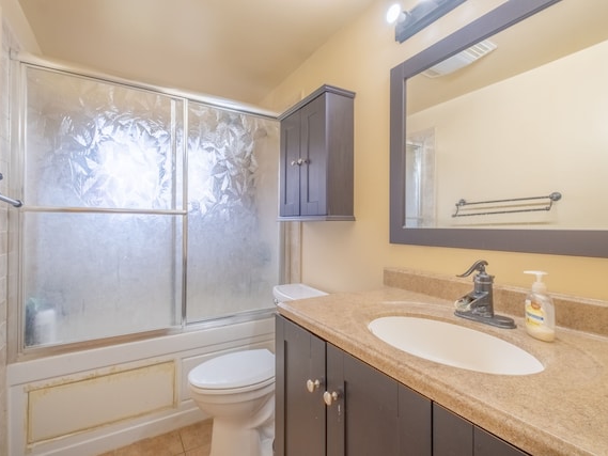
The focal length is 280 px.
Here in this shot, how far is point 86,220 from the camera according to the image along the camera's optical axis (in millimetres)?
1461

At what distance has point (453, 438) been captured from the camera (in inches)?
18.9

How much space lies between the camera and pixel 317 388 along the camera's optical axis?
2.58ft

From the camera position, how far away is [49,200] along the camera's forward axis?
1.37 meters

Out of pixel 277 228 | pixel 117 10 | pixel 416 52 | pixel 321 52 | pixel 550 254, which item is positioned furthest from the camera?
pixel 277 228

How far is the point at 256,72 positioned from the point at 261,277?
1475 millimetres

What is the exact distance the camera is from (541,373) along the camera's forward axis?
55 centimetres

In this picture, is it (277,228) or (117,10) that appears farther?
(277,228)

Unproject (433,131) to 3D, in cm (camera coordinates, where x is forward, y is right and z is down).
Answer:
(116, 51, -38)

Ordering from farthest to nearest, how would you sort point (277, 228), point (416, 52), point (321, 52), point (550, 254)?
point (277, 228) → point (321, 52) → point (416, 52) → point (550, 254)

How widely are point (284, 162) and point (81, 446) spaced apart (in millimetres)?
1842

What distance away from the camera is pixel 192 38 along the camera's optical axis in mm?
1670

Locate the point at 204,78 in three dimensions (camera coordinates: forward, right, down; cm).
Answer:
(212, -76, -113)

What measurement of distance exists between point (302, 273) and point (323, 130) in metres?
0.94

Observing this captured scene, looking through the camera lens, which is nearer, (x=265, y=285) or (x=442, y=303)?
(x=442, y=303)

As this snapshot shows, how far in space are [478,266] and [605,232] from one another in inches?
11.3

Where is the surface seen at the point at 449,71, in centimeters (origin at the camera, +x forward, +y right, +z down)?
(111, 55, -60)

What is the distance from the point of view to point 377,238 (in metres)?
1.37

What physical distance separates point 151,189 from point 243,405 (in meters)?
1.25

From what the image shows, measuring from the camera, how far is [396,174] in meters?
1.26

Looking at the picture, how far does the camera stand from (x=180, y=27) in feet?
5.16

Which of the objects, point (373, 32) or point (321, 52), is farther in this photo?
point (321, 52)

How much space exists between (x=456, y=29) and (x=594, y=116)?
572 millimetres
